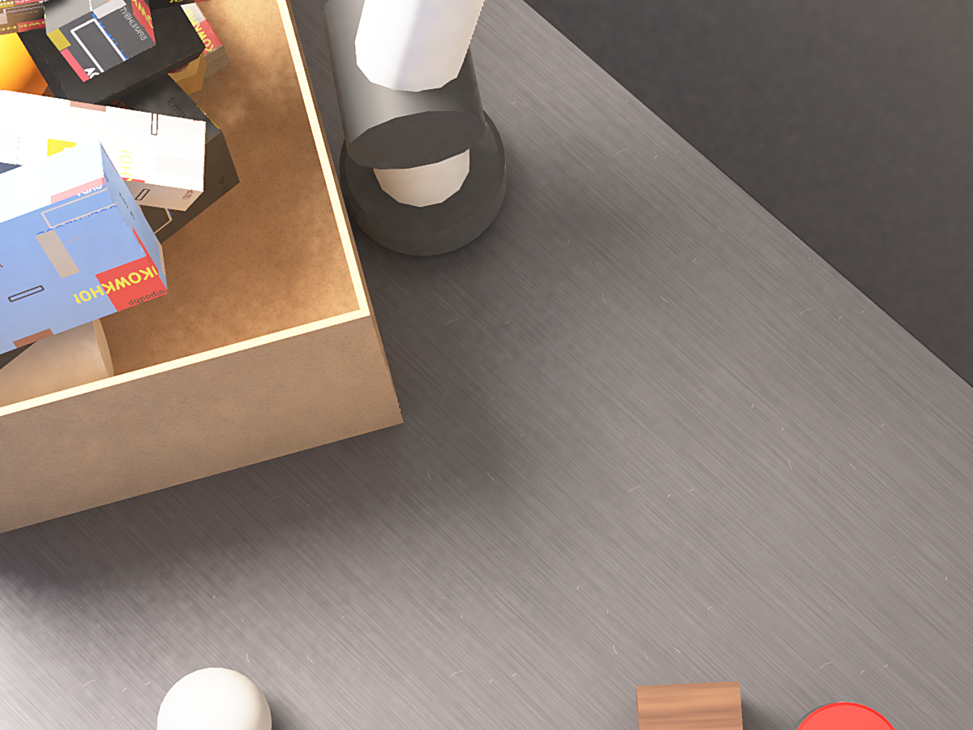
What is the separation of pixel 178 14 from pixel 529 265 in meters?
0.27

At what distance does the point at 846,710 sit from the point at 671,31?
103.0 cm

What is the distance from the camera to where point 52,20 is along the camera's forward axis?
50.75 inches

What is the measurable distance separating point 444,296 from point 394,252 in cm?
4.4

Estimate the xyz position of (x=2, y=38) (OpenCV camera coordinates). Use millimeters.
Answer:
(-302, -204, 1482)

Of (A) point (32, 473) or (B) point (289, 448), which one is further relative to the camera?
(B) point (289, 448)

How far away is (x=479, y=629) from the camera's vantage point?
1.44 metres

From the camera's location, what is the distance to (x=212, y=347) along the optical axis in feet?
4.89

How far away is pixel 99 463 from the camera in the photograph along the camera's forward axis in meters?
1.39

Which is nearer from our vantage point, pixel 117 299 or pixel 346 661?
pixel 117 299

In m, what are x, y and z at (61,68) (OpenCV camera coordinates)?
(-0.247, -0.172, 1.379)

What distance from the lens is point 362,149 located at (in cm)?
133.7

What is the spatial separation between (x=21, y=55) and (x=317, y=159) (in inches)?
7.72

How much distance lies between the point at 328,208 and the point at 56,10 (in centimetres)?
27.4

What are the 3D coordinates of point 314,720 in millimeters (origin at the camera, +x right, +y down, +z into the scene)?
(-103, 213, 1424)

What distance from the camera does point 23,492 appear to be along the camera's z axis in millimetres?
1399

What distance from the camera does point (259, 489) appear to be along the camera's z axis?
1466 mm

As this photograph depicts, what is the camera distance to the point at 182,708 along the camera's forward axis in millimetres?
1366

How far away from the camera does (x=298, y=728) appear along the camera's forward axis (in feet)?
4.67

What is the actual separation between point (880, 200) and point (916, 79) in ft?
0.89
